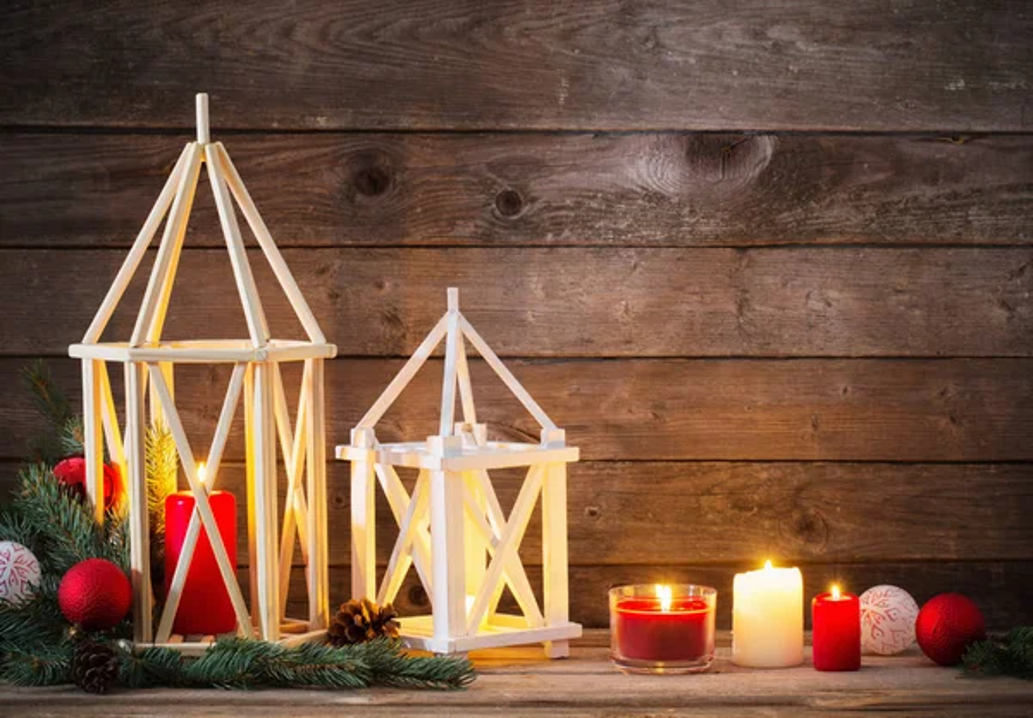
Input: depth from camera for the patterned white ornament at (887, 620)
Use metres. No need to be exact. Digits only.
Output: 2.0
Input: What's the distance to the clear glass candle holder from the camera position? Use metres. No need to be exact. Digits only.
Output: 1.9
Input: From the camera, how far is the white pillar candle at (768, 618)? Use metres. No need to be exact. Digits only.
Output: 2.0
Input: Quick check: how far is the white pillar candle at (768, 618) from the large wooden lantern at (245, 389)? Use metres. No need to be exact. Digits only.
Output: 0.5
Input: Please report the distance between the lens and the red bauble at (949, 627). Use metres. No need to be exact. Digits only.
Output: 1.9
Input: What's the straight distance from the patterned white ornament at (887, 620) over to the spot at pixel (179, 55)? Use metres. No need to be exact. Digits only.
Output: 0.9
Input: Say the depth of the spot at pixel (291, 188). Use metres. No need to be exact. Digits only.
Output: 2.2
